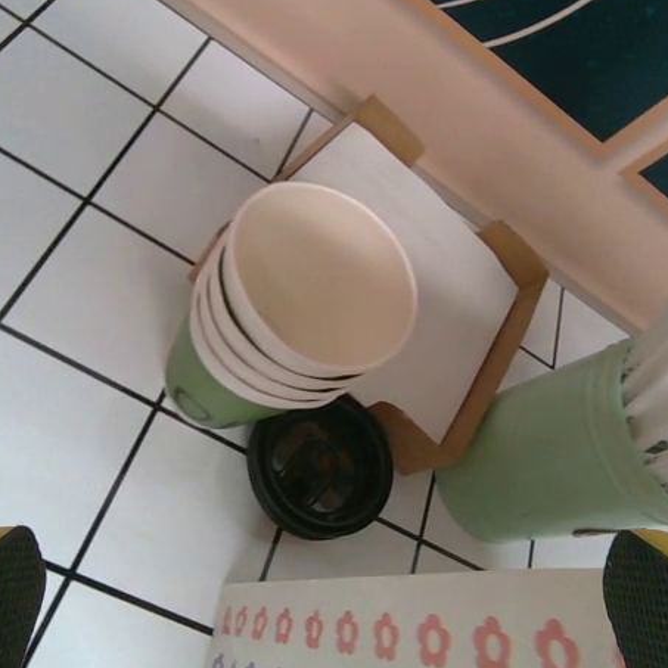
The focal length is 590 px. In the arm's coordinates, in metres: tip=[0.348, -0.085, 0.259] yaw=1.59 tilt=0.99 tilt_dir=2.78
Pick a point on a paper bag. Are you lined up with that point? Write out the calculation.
Paper bag: pixel (437, 648)
Spot straight below the gripper: (75, 591)
Gap right in the picture ≈ 0.073 m
Gap up in the picture ≈ -0.017 m
Picture right, in the arm's axes = (cos(yaw), sin(yaw)) = (cos(1.59), sin(1.59)) = (-0.019, 1.000)
Picture up, in the arm's axes = (-sin(yaw), cos(yaw)) = (-1.000, -0.019)
Move = gap right × picture right + gap up × picture up = 0.073 × (-0.019, 1.000) + (-0.017) × (-1.000, -0.019) = (0.016, 0.073) m
New position = tip + move = (0.348, -0.085) + (0.016, 0.073) = (0.364, -0.012) m
Distance to move = √(0.016² + 0.073²) = 0.075 m
Lined up (within 0.02 m)? 0.075 ≥ 0.02, so no
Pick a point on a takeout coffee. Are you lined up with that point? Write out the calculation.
Takeout coffee: pixel (316, 282)
Spot straight below the gripper: (75, 591)
Gap right in the picture ≈ 0.078 m
Gap up in the picture ≈ 0.147 m
Picture right, in the arm's axes = (cos(yaw), sin(yaw)) = (cos(1.59), sin(1.59)) = (-0.019, 1.000)
Picture up, in the arm's axes = (-sin(yaw), cos(yaw)) = (-1.000, -0.019)
Move = gap right × picture right + gap up × picture up = 0.078 × (-0.019, 1.000) + 0.147 × (-1.000, -0.019) = (-0.148, 0.075) m
New position = tip + move = (0.348, -0.085) + (-0.148, 0.075) = (0.200, -0.010) m
Distance to move = √((-0.148)² + 0.075²) = 0.166 m
Lined up (within 0.02 m)? 0.166 ≥ 0.02, so no
